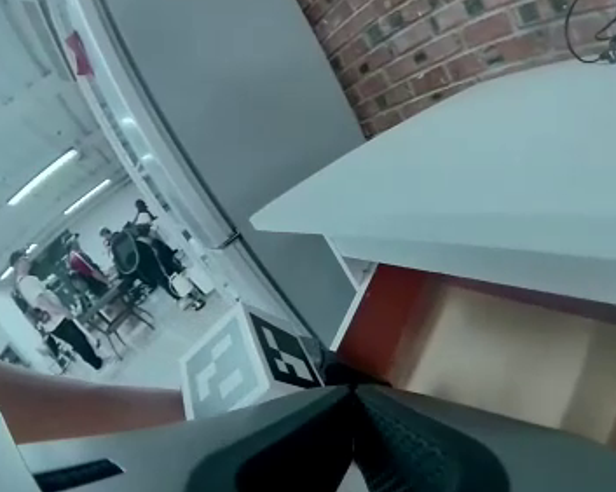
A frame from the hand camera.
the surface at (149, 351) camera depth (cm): 232
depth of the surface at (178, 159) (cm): 54
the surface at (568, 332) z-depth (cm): 18
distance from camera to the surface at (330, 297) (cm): 75
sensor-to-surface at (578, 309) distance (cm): 17
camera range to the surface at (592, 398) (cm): 13
